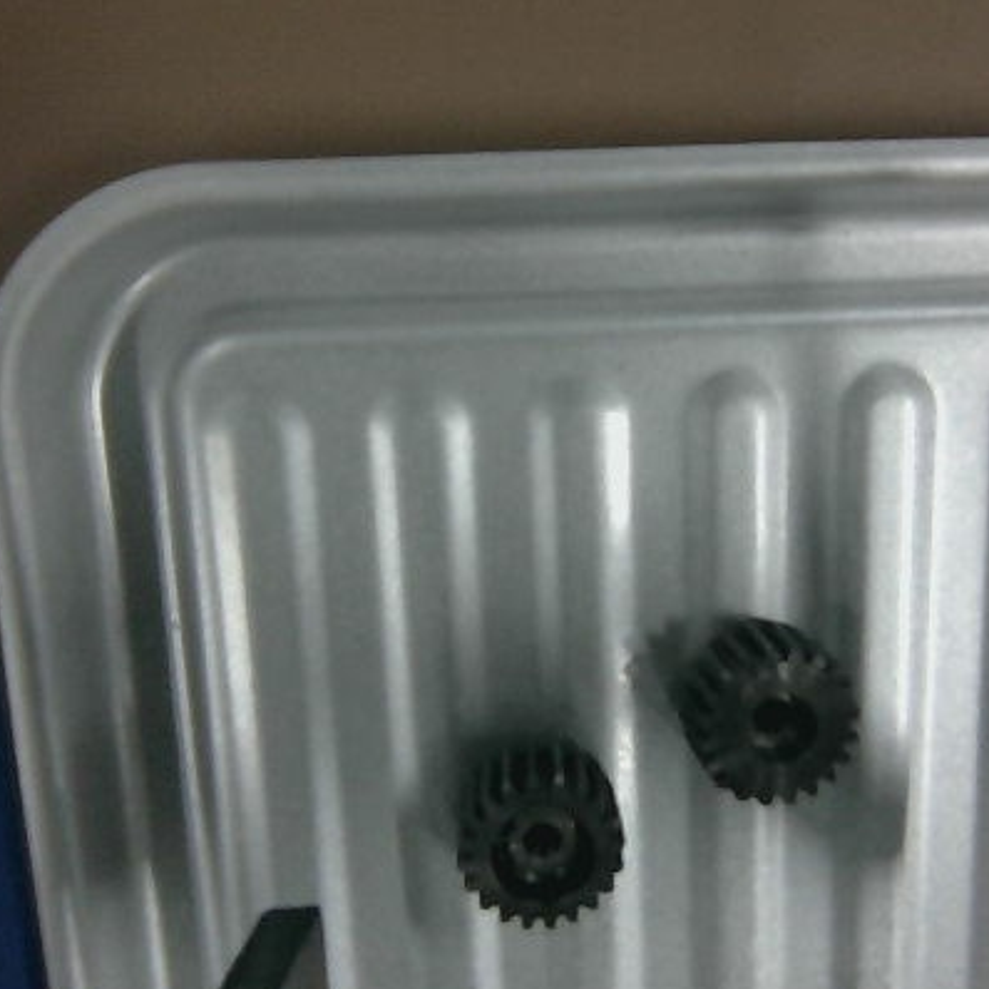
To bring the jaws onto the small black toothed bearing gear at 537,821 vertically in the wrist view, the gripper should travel 1.6 cm up.
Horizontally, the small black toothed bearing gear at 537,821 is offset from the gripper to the left.
